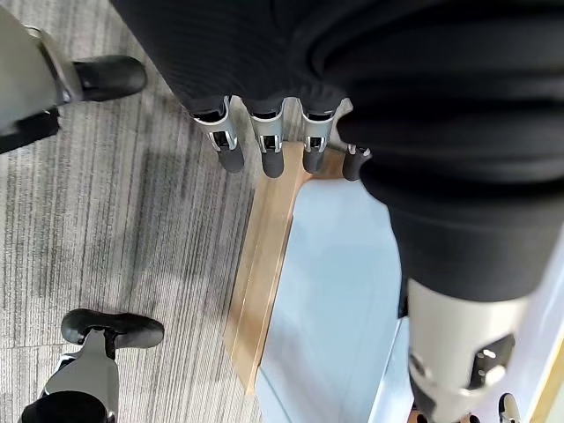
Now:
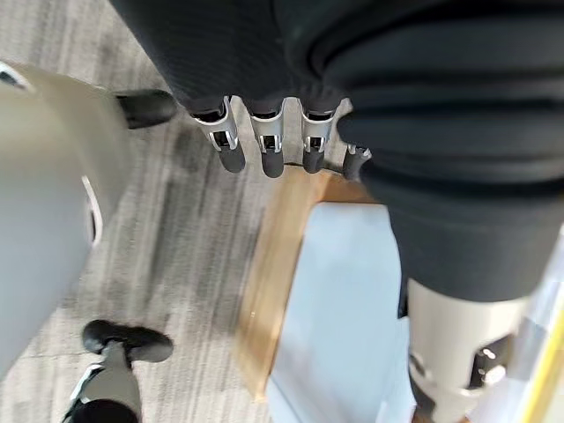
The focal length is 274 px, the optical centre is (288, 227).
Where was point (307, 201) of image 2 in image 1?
[295, 178]
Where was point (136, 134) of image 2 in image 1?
[104, 106]
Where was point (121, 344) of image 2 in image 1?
[102, 332]
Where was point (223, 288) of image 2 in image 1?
[212, 275]
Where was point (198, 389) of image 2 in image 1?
[191, 378]
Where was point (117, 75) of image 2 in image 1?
[77, 40]
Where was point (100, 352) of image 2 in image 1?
[80, 342]
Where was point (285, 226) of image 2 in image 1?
[274, 207]
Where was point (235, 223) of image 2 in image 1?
[222, 205]
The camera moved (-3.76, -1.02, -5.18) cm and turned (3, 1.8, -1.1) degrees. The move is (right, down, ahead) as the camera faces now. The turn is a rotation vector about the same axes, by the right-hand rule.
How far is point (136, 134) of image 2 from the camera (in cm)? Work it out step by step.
Same point in image 1: (104, 106)
Lens distortion: small
Corrected for the turn = (104, 106) rotated by (-3, -1.8, 1.1) degrees = (98, 117)
Parallax in x = 98 - 136 = -38 px
Pixels from centre = 98 - 288 = -190 px
Depth = (focal length * move right - pixels from centre * move ahead) / parallax = (274 * (-3.76) - (-190) * (-5.18)) / (-38) = (-1030.24 - 984.2) / (-38) = -2014.44 / (-38) = 53.0 cm
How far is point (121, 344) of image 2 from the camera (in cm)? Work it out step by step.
Same point in image 1: (102, 332)
Lens distortion: small
Corrected for the turn = (102, 332) rotated by (-3, -1.8, 1.1) degrees = (83, 348)
Parallax in x = 83 - 121 = -38 px
Pixels from centre = 83 - 288 = -205 px
Depth = (focal length * move right - pixels from centre * move ahead) / parallax = (274 * (-3.76) - (-205) * (-5.18)) / (-38) = (-1030.24 - 1061.9) / (-38) = -2092.14 / (-38) = 55.1 cm
